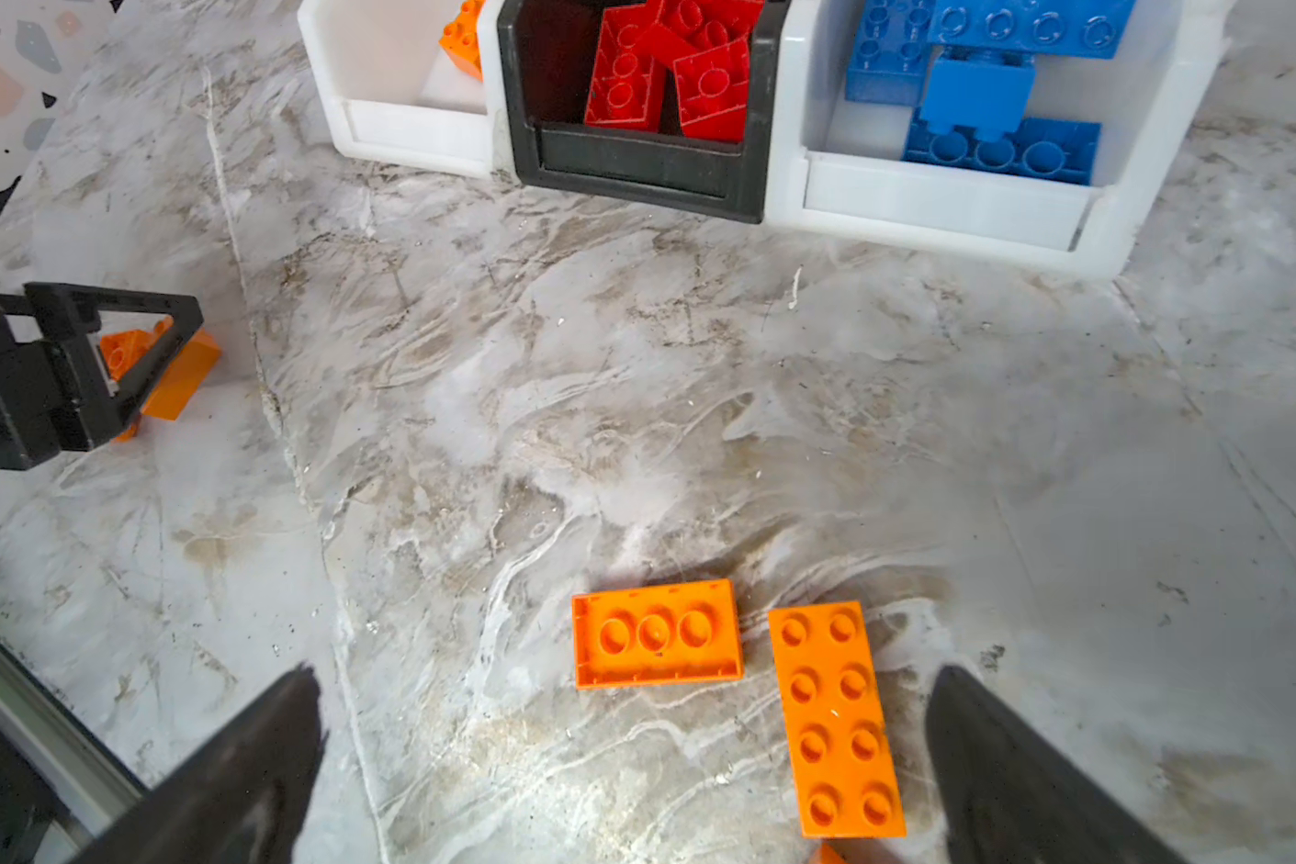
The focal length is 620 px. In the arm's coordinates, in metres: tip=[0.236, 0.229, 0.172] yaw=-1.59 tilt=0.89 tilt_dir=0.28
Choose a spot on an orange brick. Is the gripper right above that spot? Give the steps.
Orange brick: at (843, 771)
Spot straight below the gripper: (759, 644)
Error right in the picture ≈ 0.027 m
Error up in the picture ≈ -0.033 m
Picture right, in the arm's axes = (cos(yaw), sin(yaw)) = (cos(-1.59), sin(-1.59)) = (-0.019, -1.000)
Picture up, in the arm's axes = (-sin(yaw), cos(yaw)) = (1.000, -0.019)
Move = error right · picture right + error up · picture up = 0.027 · (-0.019, -1.000) + (-0.033) · (1.000, -0.019) = (-0.034, -0.026) m
Goal = tip + move = (0.236, 0.229) + (-0.034, -0.026) = (0.202, 0.203) m
Length of the move = √((-0.034)² + (-0.026)²) = 0.043 m
Lined up (within 0.02 m)? 0.043 ≥ 0.02, so no
